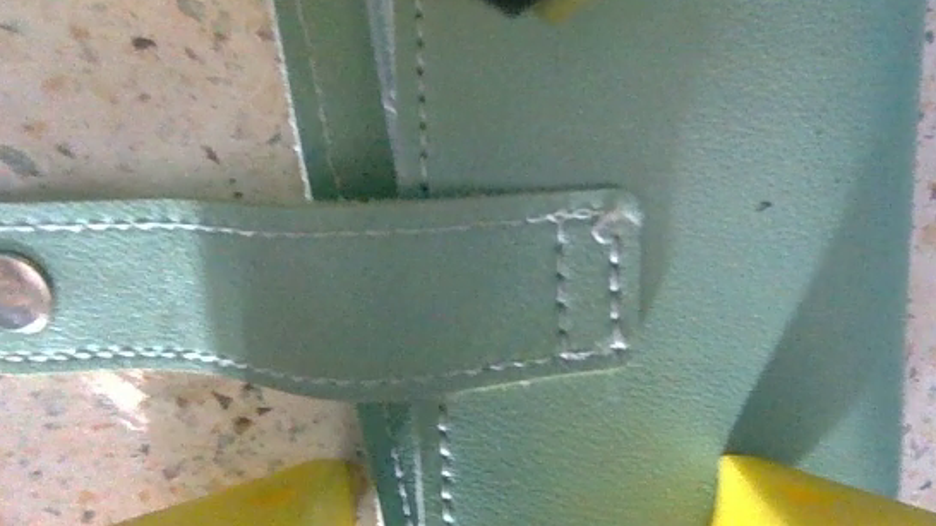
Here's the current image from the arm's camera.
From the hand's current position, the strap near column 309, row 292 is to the left.
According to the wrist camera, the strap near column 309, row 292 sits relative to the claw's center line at 3.4 cm up.
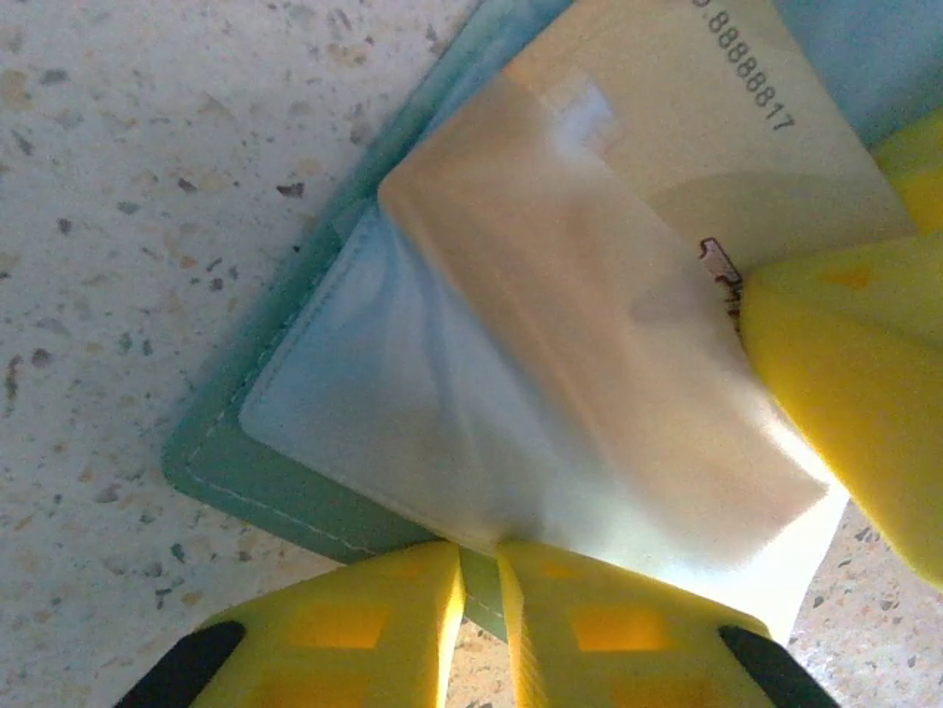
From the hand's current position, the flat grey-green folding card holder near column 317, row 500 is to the left.
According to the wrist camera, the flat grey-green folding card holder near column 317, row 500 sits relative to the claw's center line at 1.6 cm up.
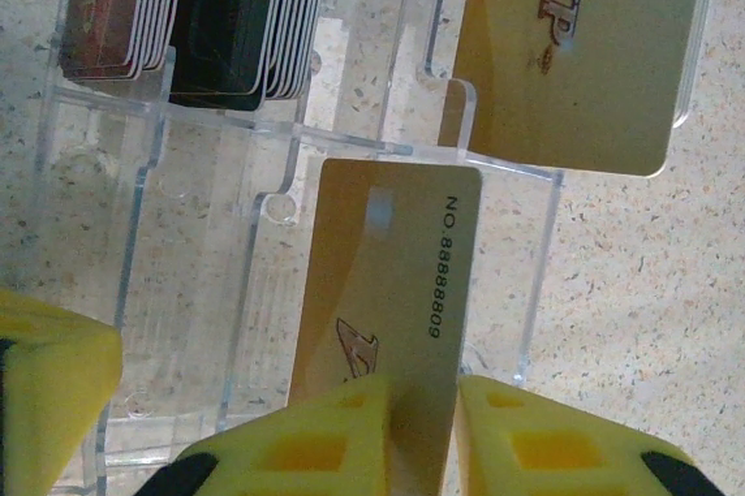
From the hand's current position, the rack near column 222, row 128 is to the left.
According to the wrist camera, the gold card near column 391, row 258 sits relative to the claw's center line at 2.2 cm up.
